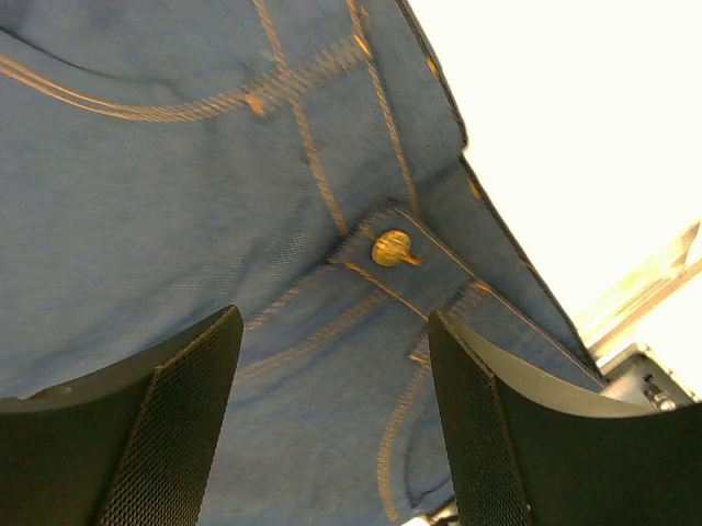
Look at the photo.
Q: Work out how far the denim is from the camera's viewpoint.
A: 9.0 in
Q: Where does the denim sit, left or right, with respect to the gripper?
A: Left
Q: Straight-line distance, gripper fingertips to the brass button?
A: 3.8 in
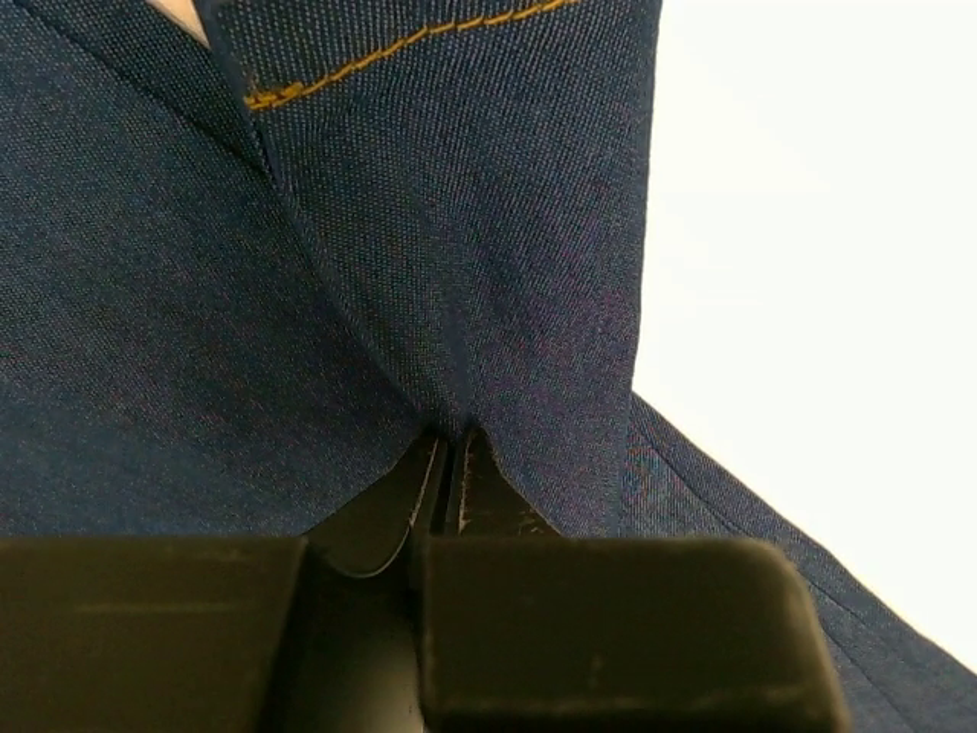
Q: Work out how far the denim is from the camera's viewpoint.
A: 4.7 in
Q: Where does the denim sit, left or right, with respect to the gripper?
A: Left
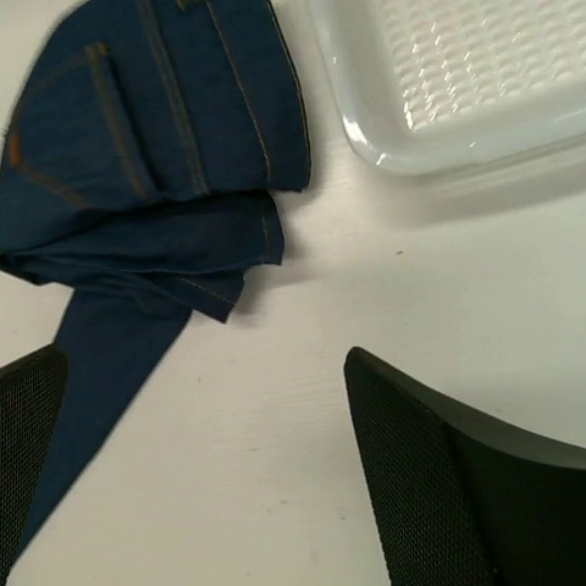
Q: Work out how far the dark denim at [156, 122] is from the camera's viewpoint.
A: 13.0 in
Q: Where does the dark denim sit, left or right, with respect to the gripper?
A: Left
